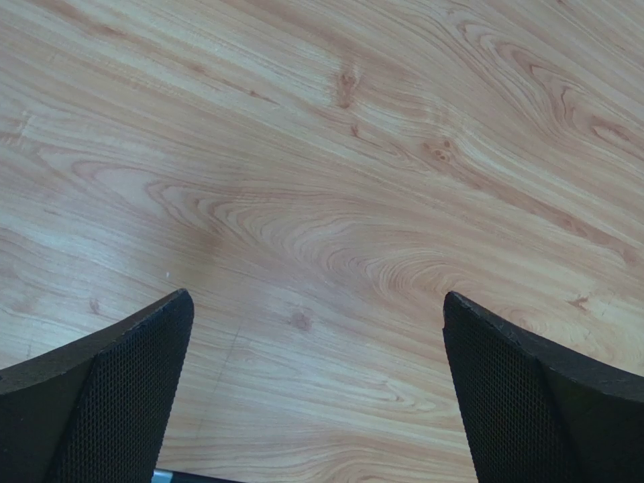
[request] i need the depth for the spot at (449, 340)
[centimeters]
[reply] 14.3 cm
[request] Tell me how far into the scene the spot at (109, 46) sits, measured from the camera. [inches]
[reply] 10.3 in
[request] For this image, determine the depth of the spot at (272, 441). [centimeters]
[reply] 30.0 cm
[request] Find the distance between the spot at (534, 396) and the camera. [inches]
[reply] 3.4 in
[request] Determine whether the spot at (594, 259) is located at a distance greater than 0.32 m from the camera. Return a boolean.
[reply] True
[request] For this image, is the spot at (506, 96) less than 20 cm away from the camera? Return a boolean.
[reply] False
